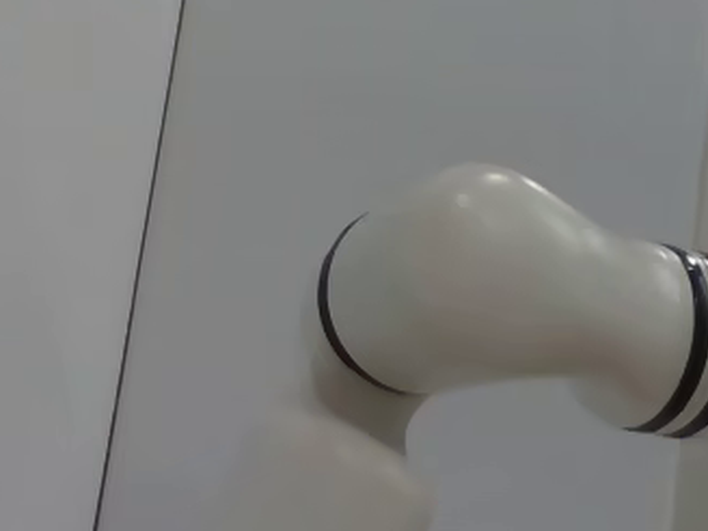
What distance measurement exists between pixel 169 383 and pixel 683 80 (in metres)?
0.42

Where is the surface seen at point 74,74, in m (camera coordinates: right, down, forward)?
(-0.181, -0.124, 0.846)

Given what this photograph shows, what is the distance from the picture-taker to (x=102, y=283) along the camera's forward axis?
914 millimetres

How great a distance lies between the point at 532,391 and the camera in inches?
35.85

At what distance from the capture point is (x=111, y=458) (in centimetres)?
94.5

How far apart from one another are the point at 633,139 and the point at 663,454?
22.0cm

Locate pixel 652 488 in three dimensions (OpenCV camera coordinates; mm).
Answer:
(199, 150, 894)

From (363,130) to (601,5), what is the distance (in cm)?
19.1

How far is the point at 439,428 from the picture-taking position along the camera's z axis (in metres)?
0.91

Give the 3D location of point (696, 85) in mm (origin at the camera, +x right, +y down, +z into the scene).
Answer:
(239, -126, 941)

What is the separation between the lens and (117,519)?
3.069 feet

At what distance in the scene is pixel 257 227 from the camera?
963 millimetres

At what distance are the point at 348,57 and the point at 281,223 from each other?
13.4 centimetres

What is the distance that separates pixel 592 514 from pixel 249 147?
35.8cm

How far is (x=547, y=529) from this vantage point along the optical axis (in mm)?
893

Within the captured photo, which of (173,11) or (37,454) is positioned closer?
(37,454)

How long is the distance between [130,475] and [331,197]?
0.816 feet

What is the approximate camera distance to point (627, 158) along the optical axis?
3.069 feet

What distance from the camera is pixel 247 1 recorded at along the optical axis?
0.99 metres
